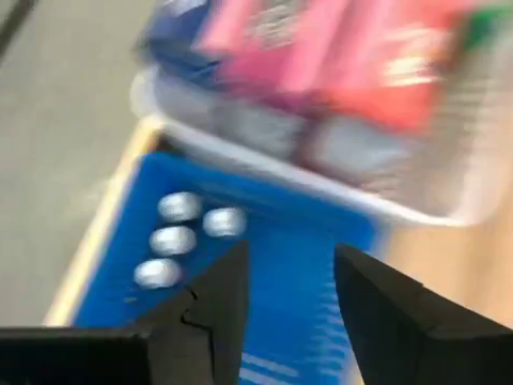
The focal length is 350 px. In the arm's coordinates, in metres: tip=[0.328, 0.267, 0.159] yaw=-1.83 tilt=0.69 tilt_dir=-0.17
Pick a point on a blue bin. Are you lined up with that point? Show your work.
Blue bin: at (290, 279)
Spot straight below the gripper: (293, 289)
Offset right in the image ~ -0.002 m
Offset up in the image ~ 0.007 m
Image right, in the arm's axes = (cos(yaw), sin(yaw)) = (cos(-1.83), sin(-1.83)) = (-0.256, -0.967)
Image up, in the arm's axes = (-sin(yaw), cos(yaw)) = (0.967, -0.256)
Move = offset right * image right + offset up * image up = -0.002 * (-0.256, -0.967) + 0.007 * (0.967, -0.256) = (0.007, 0.000) m
Target = tip + move = (0.328, 0.267) + (0.007, 0.000) = (0.335, 0.267) m
Distance to move = sqrt(0.007**2 + 0.000**2) = 0.007 m
Lined up (within 0.02 m)? 0.007 < 0.02, so yes
